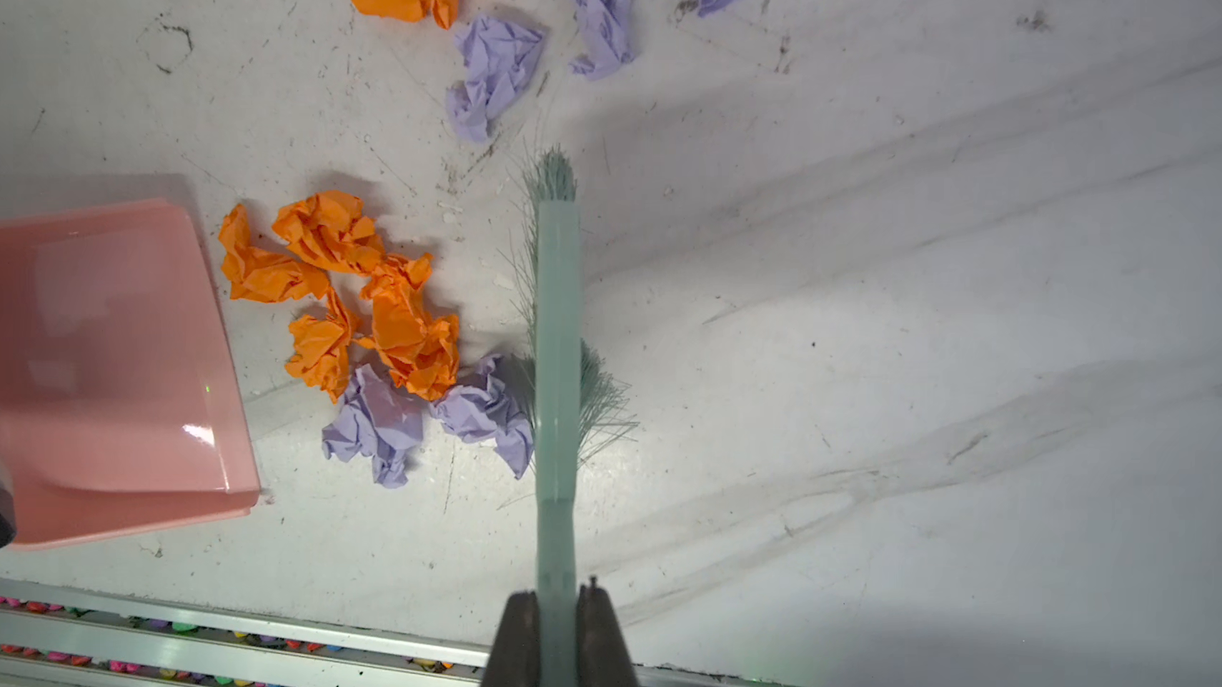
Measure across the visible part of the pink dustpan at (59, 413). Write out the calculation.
Physical size ≈ 15.2 cm
Edges: (28, 219), (80, 541)
Size in pixels = √((80 - 28)² + (541 - 219)²) = 326 px
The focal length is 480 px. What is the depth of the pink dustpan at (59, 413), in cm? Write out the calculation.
Distance = focal length × physical size / size in pixels = 480 × 15.2 / 326 = 22.4 cm
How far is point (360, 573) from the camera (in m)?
0.254
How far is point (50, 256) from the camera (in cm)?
23.2
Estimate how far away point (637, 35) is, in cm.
20.1
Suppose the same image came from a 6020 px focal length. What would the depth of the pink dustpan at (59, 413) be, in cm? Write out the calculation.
Distance = focal length × physical size / size in pixels = 6020 × 15.2 / 326 = 280.7 cm
